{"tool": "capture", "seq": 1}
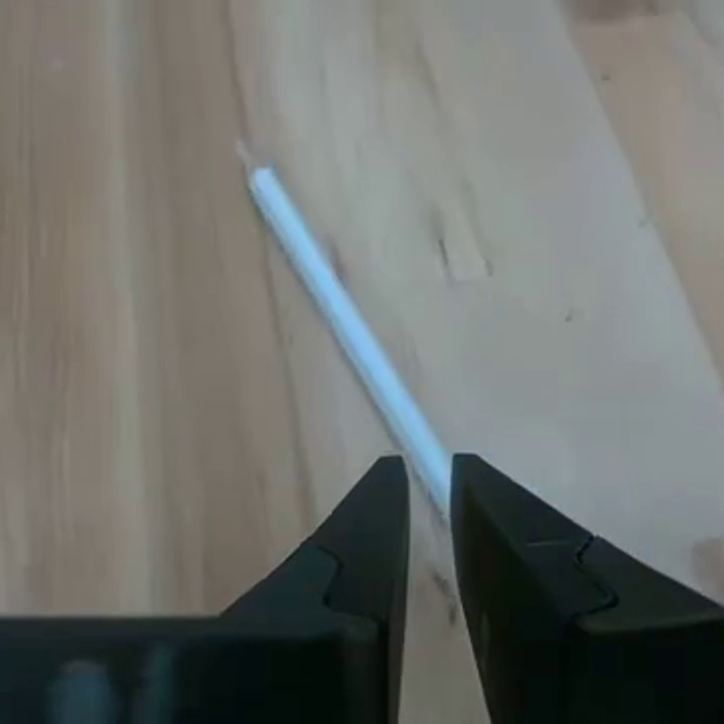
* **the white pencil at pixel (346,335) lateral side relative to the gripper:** Left.
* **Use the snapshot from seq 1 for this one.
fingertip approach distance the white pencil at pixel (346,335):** 4.7 cm.
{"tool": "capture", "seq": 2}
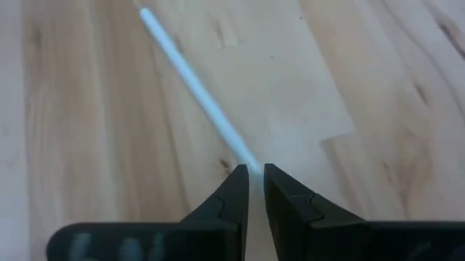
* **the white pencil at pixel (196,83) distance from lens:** 13.3 cm.
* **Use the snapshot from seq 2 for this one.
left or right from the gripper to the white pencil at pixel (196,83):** Left.
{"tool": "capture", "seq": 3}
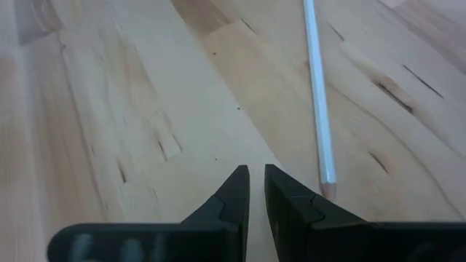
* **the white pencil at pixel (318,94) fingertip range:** 6.6 cm.
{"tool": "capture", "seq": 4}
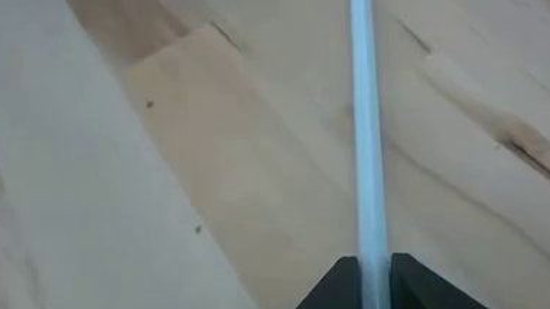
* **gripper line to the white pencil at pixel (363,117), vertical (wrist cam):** 3.2 cm up.
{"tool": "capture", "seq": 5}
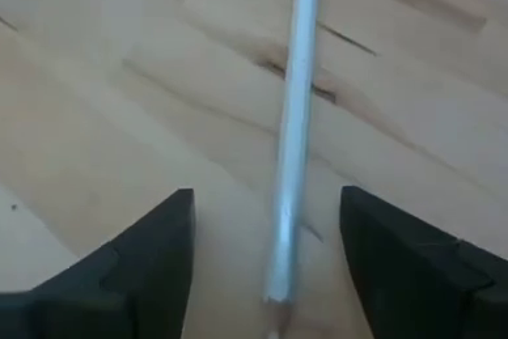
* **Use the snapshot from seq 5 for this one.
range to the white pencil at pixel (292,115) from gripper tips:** 2.7 cm.
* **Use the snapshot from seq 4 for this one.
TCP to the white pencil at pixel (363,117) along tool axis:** 1.9 cm.
